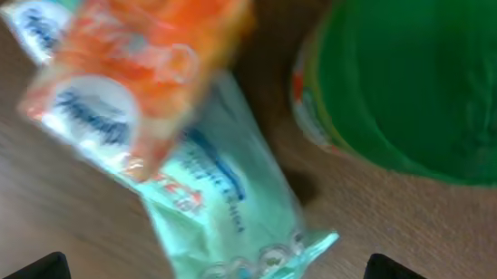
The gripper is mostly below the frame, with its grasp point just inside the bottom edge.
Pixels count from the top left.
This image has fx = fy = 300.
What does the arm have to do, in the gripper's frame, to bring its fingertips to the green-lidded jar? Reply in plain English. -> 4.1 centimeters to the right, 6.1 centimeters up and 0.5 centimeters back to reach the green-lidded jar.
